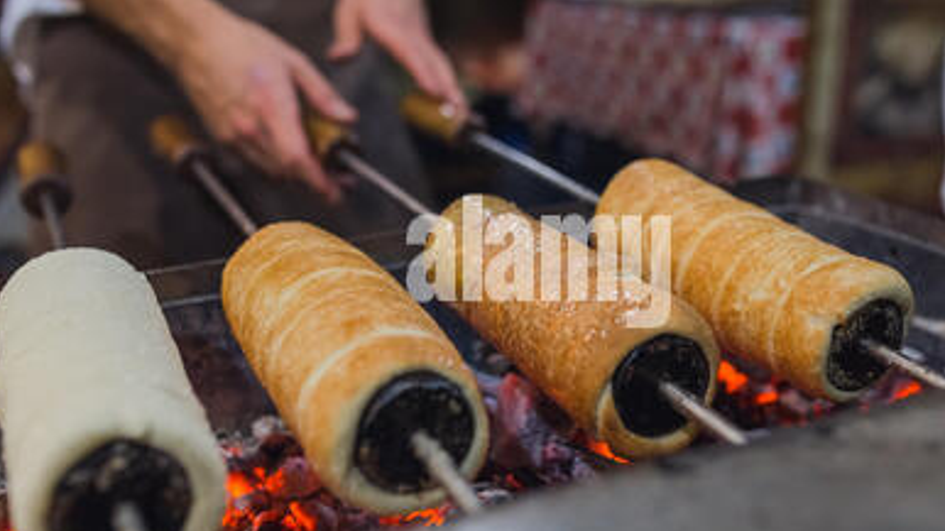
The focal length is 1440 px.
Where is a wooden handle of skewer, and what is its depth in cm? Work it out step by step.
Location: (42, 177)
Opposite edges: (33, 143), (59, 214)
Size in pixels = √((59 − 33)² + (214 − 143)²) = 76 px
Real size ≈ 5.1 cm
Distance = focal length × real size / size in pixels = 1440 × 5.1 / 76 = 96.6 cm
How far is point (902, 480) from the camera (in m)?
0.655
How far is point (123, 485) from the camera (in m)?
0.667
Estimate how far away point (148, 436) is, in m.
0.664
